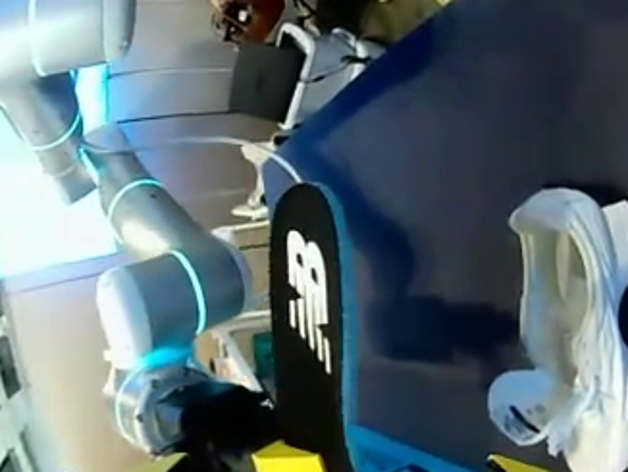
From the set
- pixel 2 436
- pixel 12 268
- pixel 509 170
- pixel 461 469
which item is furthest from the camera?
pixel 2 436

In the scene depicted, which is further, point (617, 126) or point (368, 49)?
point (368, 49)

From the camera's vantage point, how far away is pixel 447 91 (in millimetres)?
489

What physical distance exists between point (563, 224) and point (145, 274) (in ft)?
1.288

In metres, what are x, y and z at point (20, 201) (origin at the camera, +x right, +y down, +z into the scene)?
(-1.295, -0.216, 1.464)

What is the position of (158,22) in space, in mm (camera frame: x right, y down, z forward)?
(-901, -1277, 2025)

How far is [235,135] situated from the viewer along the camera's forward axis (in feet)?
7.170

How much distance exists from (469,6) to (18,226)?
1.840 meters

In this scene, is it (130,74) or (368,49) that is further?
(130,74)

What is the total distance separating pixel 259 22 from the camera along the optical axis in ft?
5.443

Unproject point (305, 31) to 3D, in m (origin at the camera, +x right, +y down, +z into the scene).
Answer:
(-0.046, -0.828, 1.499)

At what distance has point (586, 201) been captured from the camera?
0.922ft

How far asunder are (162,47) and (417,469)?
2308 mm

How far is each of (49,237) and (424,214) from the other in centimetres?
169.4

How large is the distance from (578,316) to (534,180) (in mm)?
172

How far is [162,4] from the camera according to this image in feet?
6.717

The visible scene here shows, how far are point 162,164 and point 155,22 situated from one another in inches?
35.10

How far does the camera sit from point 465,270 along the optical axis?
0.495m

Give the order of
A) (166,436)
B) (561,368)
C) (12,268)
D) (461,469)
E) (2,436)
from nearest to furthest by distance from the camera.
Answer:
(561,368) → (166,436) → (461,469) → (12,268) → (2,436)

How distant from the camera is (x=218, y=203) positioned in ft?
7.058

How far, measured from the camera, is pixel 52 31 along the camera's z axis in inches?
10.72

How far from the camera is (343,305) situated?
0.155 m

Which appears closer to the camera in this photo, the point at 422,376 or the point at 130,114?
the point at 422,376
